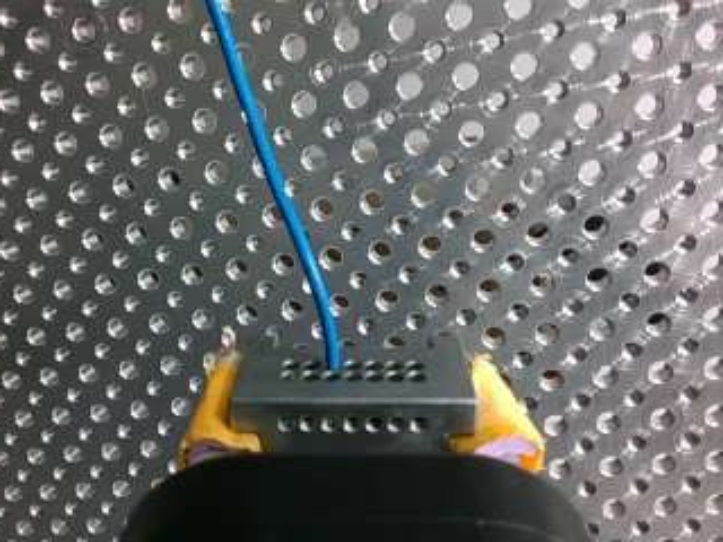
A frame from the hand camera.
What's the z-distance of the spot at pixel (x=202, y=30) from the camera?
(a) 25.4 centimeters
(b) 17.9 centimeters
(a)
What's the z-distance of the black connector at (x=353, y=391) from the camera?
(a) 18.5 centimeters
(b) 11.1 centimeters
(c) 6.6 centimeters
(b)
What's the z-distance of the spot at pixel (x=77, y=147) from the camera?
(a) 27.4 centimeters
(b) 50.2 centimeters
(a)
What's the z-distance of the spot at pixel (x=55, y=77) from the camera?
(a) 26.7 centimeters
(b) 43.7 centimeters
(a)
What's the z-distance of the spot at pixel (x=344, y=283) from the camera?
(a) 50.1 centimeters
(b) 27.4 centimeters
(b)
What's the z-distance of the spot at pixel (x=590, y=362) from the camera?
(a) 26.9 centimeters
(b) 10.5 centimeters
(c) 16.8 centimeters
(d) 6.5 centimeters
(a)
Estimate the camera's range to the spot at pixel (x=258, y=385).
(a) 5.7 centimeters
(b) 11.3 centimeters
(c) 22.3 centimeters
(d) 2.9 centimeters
(b)
